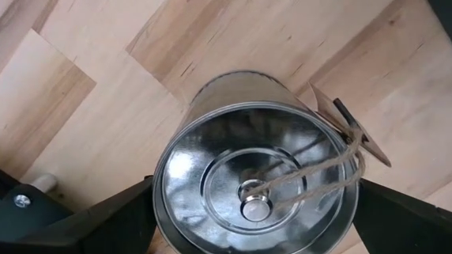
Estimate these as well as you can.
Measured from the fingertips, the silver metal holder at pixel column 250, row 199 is 1.4 centimeters away.
